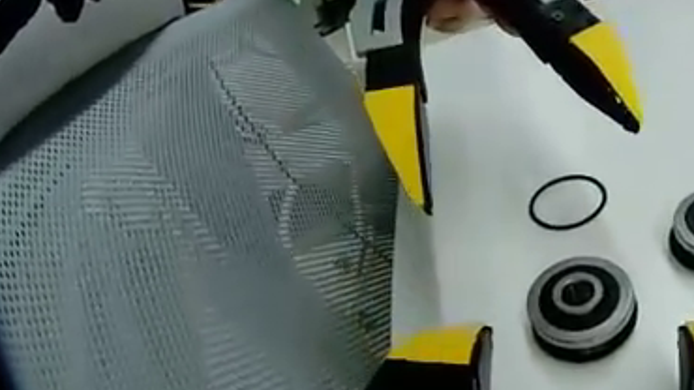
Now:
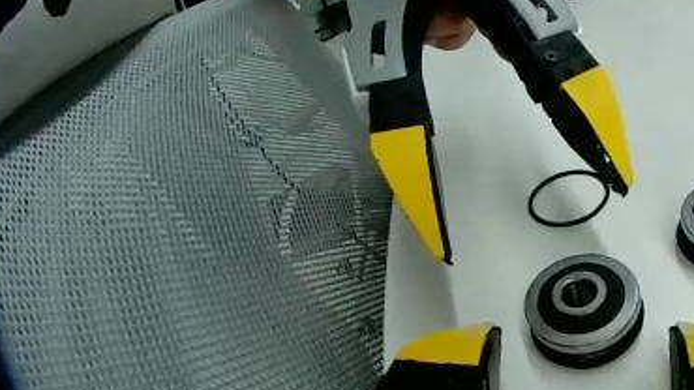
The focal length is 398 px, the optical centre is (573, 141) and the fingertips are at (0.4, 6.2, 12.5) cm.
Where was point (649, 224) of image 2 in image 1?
[643, 229]
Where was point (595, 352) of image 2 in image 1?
[592, 348]
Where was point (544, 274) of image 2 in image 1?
[545, 274]
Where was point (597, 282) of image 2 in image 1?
[594, 283]
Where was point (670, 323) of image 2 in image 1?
[679, 322]
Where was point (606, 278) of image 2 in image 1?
[603, 279]
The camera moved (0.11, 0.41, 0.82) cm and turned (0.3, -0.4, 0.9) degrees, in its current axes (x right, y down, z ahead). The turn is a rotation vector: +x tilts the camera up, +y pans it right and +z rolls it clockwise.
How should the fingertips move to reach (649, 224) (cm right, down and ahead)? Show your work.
In image 1: (643, 229)
Lens distortion: small
With the camera's turn undone = (643, 229) rotated by (-0.3, 0.4, -0.9) degrees = (647, 230)
Parallax in y = 230 − 224 = 6 px, too small to triangulate
Estimated depth ≈ 18.2 cm
Right of the camera ≈ 3.6 cm
Down from the camera ≈ 3.9 cm
Offset = (right, down, depth) − fingertips = (3.6, 3.9, 18.2) − (0.4, 6.2, 12.5) = (3.2, -2.3, 5.7) cm
Between the fingers? no
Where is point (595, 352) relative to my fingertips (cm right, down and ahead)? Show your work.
In image 1: (592, 348)
Lens distortion: too large to triangulate
Estimated depth ≈ 12.1 cm
Right of the camera ≈ 0.8 cm
Down from the camera ≈ 7.2 cm
Offset = (right, down, depth) − fingertips = (0.8, 7.2, 12.1) − (0.4, 6.2, 12.5) = (0.4, 1.0, -0.4) cm
Between the fingers? yes
